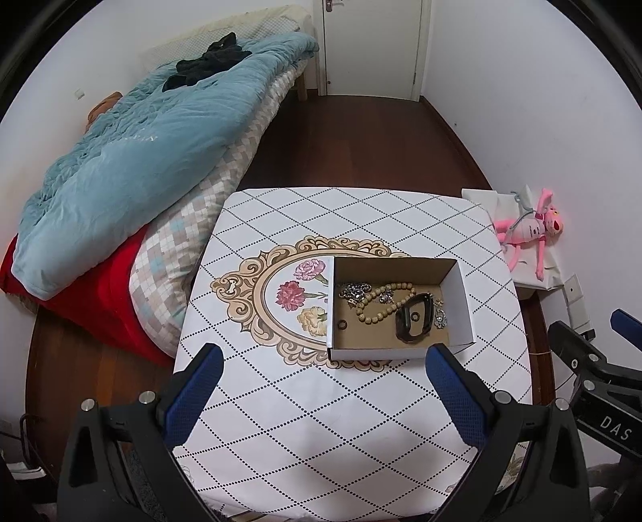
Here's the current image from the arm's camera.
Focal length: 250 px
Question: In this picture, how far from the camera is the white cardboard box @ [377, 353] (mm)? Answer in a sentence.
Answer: I'd estimate 268 millimeters.

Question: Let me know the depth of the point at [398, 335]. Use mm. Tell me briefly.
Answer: Somewhere near 313 millimeters.

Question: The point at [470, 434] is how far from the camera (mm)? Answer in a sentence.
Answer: That's 60 millimeters.

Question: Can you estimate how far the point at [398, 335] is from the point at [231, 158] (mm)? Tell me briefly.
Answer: Approximately 565 millimeters.

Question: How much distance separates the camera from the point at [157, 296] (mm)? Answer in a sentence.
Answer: I'd estimate 357 millimeters.

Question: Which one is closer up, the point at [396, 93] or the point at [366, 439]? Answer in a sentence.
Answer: The point at [366, 439] is nearer.

